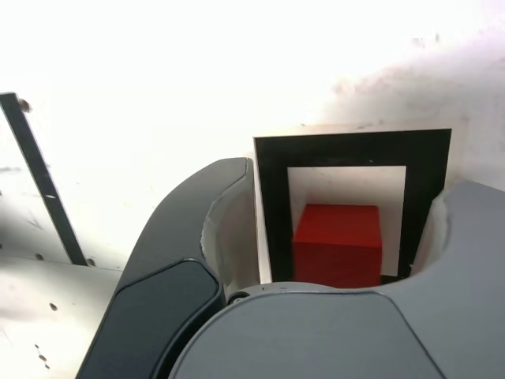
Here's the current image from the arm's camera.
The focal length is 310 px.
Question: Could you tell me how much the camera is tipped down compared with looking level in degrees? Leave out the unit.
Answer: 60

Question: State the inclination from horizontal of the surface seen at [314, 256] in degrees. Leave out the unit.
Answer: 2

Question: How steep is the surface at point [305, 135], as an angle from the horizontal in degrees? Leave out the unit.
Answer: 0

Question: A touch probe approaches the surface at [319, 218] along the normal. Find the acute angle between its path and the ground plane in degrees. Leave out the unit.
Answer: 3

